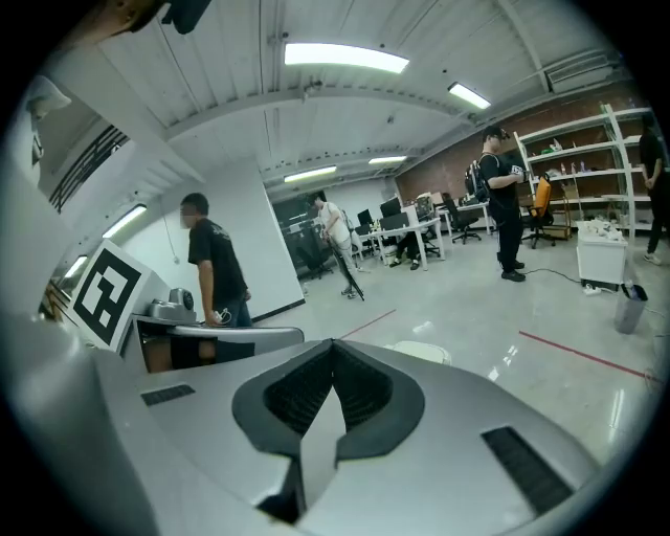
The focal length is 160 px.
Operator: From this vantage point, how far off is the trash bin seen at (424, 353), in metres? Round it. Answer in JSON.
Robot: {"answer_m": 0.6}
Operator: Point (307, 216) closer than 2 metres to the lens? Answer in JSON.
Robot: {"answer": false}
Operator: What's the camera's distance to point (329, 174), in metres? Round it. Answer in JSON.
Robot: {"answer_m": 4.1}
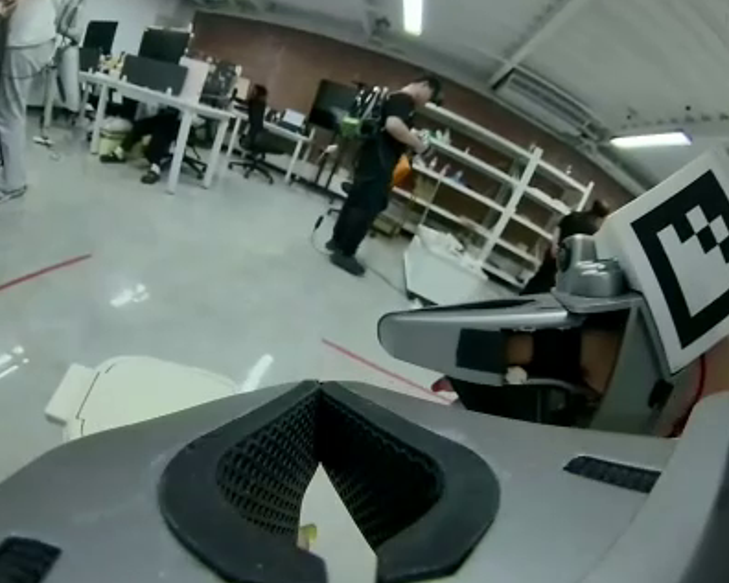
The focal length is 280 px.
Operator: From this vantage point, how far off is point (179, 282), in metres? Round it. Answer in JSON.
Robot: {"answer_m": 1.1}
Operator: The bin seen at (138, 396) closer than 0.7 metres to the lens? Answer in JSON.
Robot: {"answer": true}
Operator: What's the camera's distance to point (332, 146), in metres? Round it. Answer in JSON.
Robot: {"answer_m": 3.5}
